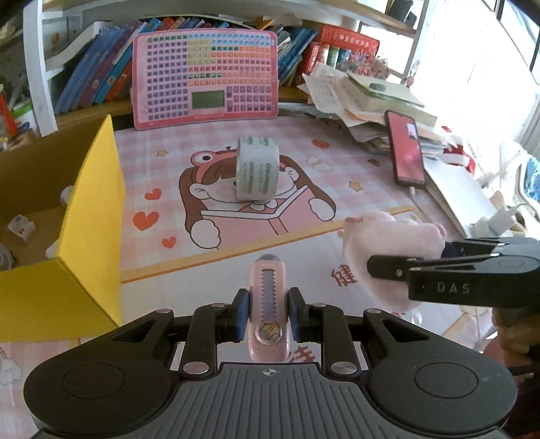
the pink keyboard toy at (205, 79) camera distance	17.2 inches
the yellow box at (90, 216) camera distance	6.5 inches
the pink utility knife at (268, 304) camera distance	5.3 inches
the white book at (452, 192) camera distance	16.7 inches
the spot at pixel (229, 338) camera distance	3.8 inches
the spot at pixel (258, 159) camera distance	10.7 inches
